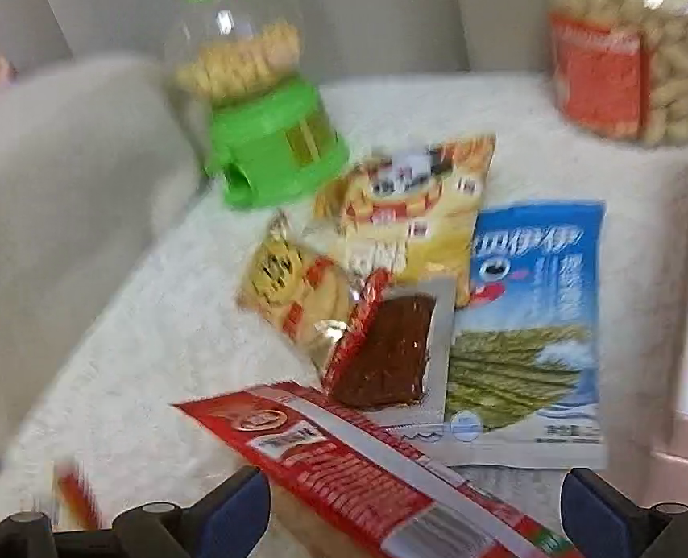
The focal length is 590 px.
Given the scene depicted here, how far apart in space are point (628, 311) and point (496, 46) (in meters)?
0.285

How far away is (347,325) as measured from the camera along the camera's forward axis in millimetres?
238

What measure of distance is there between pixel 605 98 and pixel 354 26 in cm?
23.1

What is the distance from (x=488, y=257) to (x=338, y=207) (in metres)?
0.086

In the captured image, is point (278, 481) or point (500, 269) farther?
point (500, 269)

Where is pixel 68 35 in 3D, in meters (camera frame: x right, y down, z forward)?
(-0.228, -0.203, 0.434)

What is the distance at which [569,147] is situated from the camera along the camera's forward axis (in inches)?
13.80

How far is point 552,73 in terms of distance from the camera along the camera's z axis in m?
0.428

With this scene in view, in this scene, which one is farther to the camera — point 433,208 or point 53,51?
point 53,51

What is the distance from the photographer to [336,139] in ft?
1.312

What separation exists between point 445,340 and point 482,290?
3.6cm

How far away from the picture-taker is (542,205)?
0.292m

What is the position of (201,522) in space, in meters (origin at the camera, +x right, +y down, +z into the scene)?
(-0.025, 0.041, 0.096)

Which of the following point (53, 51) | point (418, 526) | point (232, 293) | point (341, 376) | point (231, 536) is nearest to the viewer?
point (231, 536)

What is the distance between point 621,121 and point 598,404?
19.6cm

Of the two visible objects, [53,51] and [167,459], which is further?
[53,51]

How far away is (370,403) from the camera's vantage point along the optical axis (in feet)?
0.752

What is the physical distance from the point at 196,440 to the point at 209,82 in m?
0.204

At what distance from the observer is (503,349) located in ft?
0.754

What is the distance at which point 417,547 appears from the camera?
0.155 meters

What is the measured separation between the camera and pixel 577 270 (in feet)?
0.809

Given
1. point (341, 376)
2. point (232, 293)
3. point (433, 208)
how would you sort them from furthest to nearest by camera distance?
1. point (232, 293)
2. point (433, 208)
3. point (341, 376)

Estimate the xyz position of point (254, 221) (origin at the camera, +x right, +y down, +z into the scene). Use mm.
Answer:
(-56, -36, 380)
